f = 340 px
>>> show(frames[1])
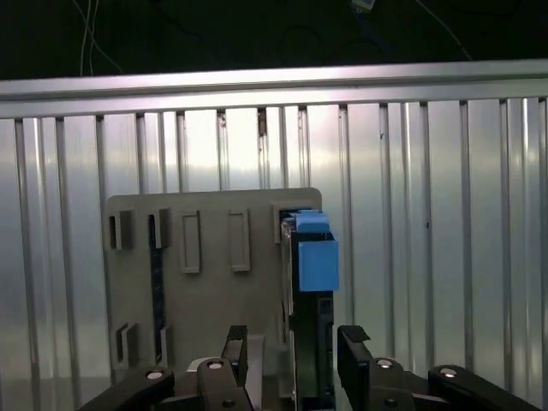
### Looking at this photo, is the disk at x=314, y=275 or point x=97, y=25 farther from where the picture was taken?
Point x=97, y=25 lies farther out.

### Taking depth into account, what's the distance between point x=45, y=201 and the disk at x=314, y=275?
Around 29.5cm.

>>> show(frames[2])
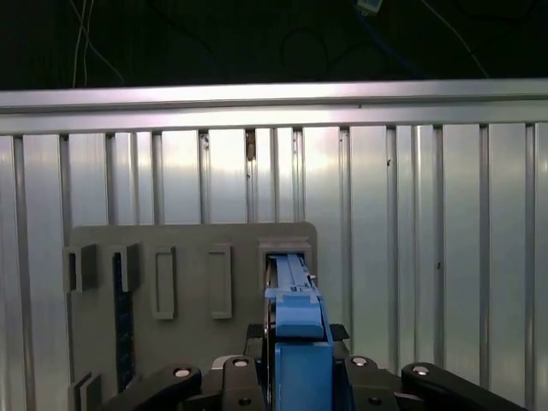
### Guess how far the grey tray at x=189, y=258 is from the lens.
Approximately 28.0cm.

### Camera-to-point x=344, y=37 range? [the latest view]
About 109.0cm from the camera.

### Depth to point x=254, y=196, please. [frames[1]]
32.5cm or so.

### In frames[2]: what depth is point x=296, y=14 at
Close to 108.9cm.

